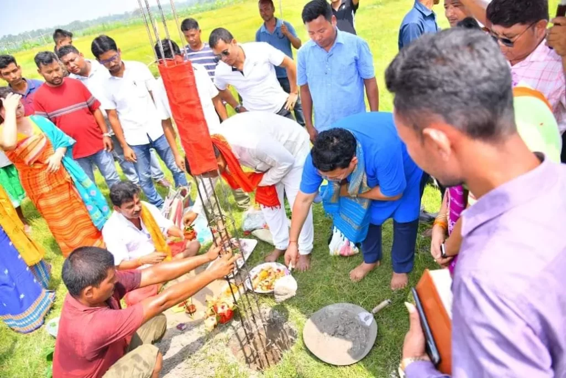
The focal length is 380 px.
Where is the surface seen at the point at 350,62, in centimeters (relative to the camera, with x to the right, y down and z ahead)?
(71, -133, 403)

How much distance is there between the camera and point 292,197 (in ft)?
12.7

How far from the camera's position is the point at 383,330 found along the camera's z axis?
124 inches

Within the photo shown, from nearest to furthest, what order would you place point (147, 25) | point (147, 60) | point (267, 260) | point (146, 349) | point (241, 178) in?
point (147, 25) < point (146, 349) < point (241, 178) < point (267, 260) < point (147, 60)

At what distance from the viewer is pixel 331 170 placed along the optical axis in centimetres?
264

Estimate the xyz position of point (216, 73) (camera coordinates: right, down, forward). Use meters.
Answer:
(-0.86, -1.48, 4.91)

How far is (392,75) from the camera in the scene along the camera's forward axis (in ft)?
3.38

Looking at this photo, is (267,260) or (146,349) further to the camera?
(267,260)

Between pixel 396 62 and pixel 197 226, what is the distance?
14.1 feet

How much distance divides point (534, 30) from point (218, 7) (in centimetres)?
2259

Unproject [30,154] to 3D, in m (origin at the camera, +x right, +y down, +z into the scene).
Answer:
(-2.63, -0.36, 3.98)

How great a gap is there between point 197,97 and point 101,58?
10.7 ft

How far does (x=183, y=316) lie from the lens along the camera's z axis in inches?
152

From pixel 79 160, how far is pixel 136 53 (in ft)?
41.0

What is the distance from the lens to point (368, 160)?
283cm

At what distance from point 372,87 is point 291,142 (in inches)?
48.9

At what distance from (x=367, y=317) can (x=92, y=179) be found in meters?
4.17

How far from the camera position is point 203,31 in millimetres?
16734

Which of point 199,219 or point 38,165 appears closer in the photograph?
point 38,165

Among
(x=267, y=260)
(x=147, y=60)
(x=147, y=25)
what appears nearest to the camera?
(x=147, y=25)

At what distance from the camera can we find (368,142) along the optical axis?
9.13ft

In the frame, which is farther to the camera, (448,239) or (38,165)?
(38,165)

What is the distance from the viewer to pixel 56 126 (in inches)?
176
